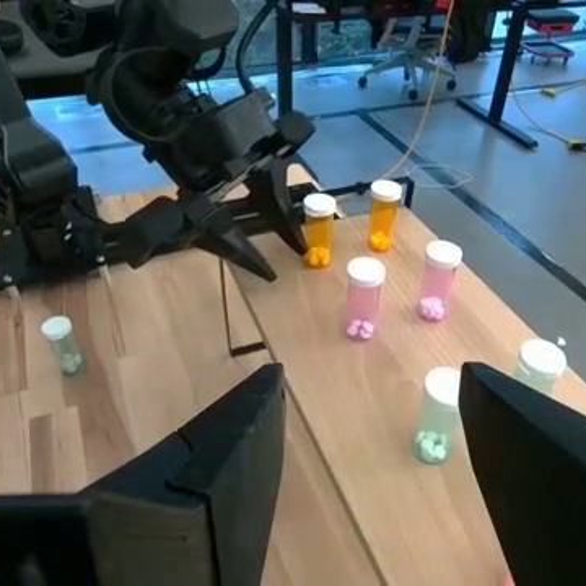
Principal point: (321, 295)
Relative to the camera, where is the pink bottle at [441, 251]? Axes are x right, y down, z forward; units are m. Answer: (0.081, -0.030, 0.387)
